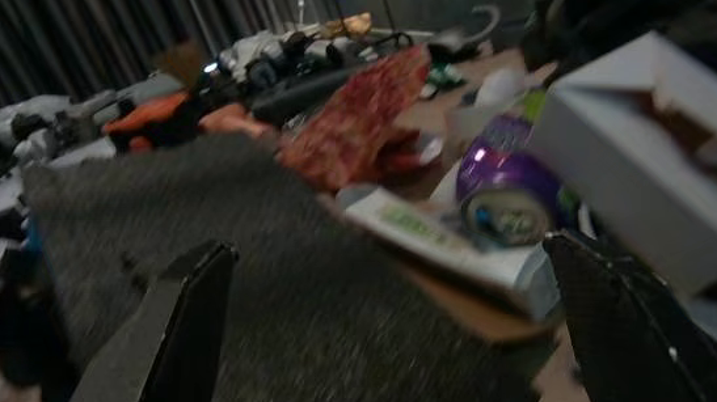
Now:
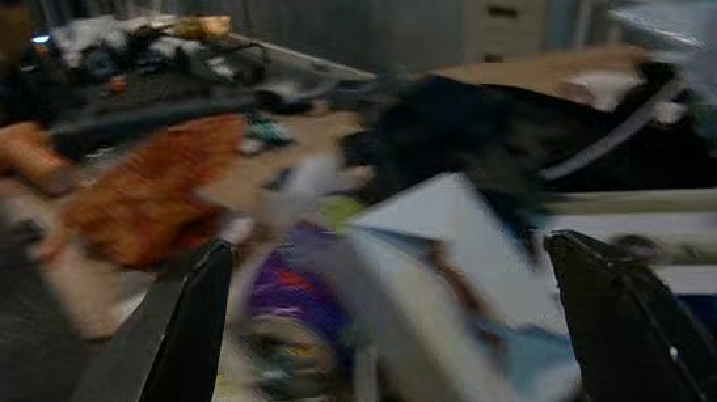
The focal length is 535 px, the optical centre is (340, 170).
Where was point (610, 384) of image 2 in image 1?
on the gripper
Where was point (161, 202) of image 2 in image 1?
[362, 131]
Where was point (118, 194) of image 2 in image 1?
[324, 132]
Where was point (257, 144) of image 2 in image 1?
[432, 89]
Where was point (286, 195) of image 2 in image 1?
[474, 108]
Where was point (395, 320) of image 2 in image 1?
[614, 159]
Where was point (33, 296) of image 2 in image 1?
[284, 195]
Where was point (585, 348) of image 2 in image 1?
on the gripper
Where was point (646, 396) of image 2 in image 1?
on the gripper
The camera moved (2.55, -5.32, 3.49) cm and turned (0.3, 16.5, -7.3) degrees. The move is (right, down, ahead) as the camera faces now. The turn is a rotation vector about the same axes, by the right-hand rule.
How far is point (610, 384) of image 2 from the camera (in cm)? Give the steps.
Same point in image 1: it moves with the camera, so can't triangulate
Depth ≈ 8.5 cm
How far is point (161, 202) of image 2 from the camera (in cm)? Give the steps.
Same point in image 1: (362, 131)
Lens distortion: small
Without the rotation = (362, 131) rotated by (-0.3, -16.5, 7.3) degrees = (210, 126)
Shift in y = 126 - 202 = -76 px
Pixels from centre = 126 - 170 = -44 px
Depth = (focal length × move down - pixels from centre × move ahead) / shift = (535 × (-5.32) - (-44) × 3.49) / (-76) = (-2846.2 - (-153.56)) / (-76) = -2692.64 / (-76) = 35.4 cm
